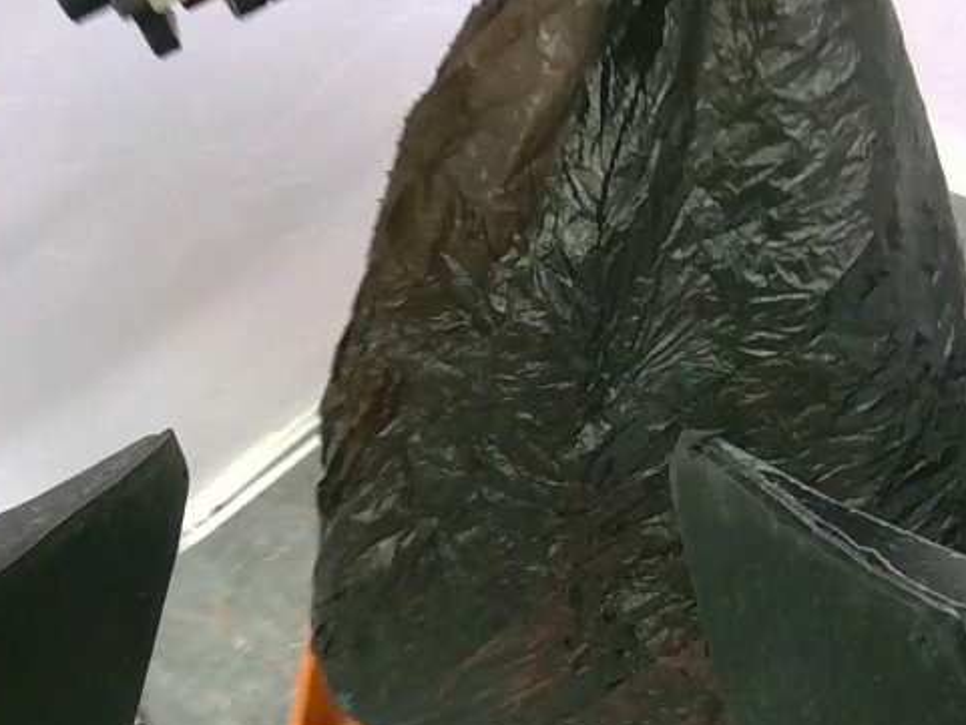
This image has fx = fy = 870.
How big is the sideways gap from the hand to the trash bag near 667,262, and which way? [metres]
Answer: Right by 0.046 m.
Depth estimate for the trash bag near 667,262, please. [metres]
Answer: About 0.166 m.
